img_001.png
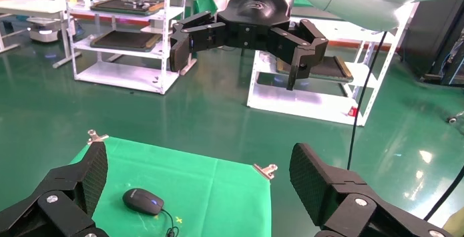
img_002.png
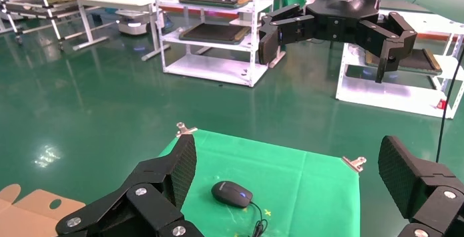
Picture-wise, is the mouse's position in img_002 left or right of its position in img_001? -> Right.
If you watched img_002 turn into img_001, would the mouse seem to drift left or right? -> Left.
